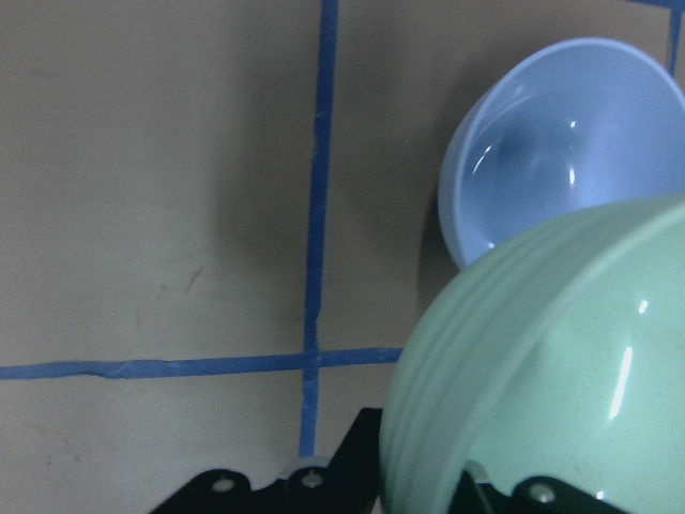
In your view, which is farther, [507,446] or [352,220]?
[352,220]

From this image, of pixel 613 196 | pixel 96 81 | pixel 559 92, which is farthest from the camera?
pixel 613 196

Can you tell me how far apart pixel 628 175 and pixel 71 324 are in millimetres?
335

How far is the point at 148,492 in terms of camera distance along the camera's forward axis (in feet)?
0.971

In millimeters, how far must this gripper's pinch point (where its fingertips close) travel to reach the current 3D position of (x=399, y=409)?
42

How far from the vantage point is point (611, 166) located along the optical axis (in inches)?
12.05

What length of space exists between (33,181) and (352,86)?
180mm

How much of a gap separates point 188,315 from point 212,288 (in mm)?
20

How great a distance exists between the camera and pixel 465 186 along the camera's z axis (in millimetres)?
302

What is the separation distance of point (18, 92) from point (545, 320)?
273mm

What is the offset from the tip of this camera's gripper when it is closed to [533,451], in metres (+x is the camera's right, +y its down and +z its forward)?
(0.054, 0.010, 0.015)

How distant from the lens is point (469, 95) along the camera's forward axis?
0.308m

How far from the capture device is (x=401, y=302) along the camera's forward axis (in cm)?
31.8

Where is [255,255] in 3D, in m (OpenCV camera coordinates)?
(-0.053, -0.002, 0.291)

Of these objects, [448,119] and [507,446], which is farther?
[448,119]

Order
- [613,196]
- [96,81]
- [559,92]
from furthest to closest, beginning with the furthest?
1. [613,196]
2. [559,92]
3. [96,81]

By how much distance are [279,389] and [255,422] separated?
25mm

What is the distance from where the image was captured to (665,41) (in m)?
0.338

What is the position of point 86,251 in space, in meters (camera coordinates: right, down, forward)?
(-0.140, -0.004, 0.269)

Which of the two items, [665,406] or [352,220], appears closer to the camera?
[665,406]

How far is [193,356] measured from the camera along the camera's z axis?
291mm

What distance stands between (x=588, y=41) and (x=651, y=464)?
0.191 metres

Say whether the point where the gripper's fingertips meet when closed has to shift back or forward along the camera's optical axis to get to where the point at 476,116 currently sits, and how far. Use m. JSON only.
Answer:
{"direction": "forward", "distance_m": 0.076}

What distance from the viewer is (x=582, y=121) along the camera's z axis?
0.300 meters

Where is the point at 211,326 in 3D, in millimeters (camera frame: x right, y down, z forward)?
(-78, 39, 291)

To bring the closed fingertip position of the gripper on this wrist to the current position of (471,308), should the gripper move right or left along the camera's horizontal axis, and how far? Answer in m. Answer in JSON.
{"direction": "right", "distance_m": 0.018}

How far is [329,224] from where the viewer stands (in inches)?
11.76
